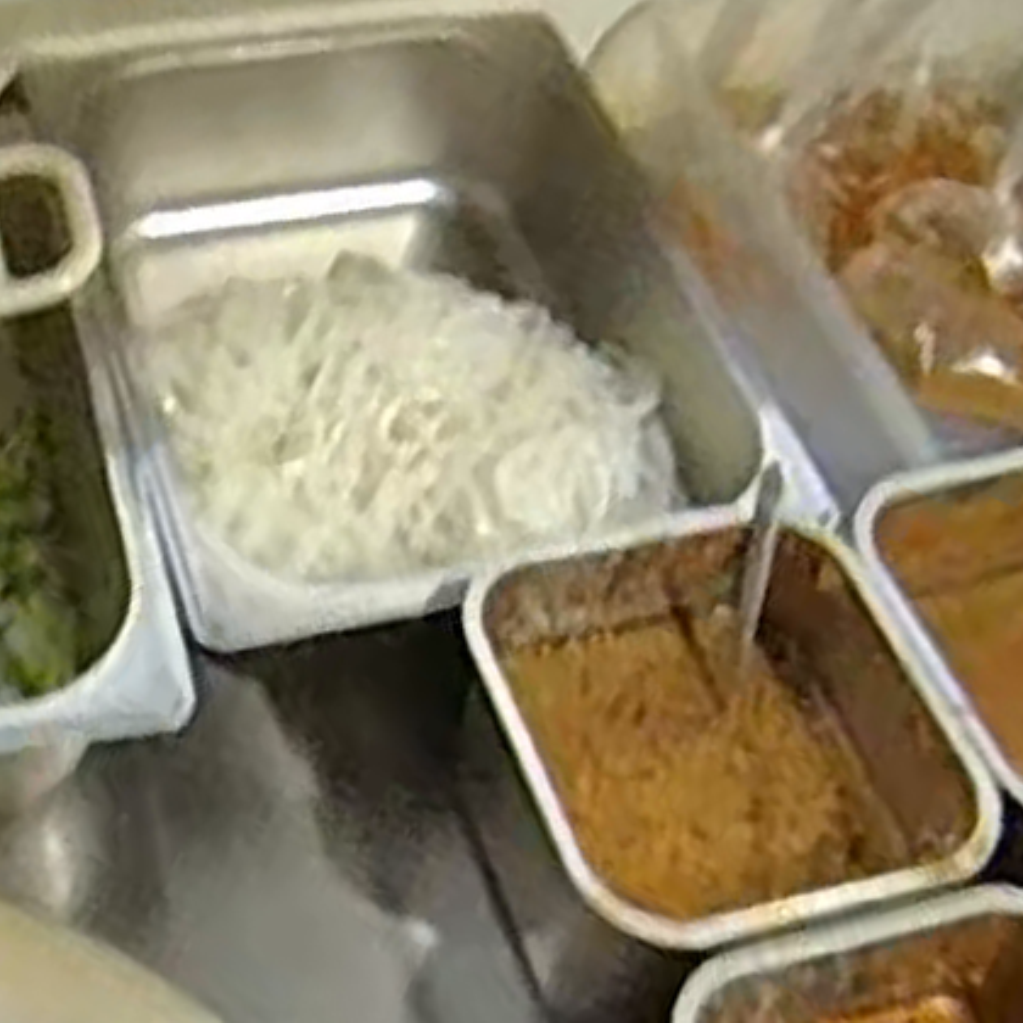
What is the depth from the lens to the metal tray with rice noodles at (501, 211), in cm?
86.7
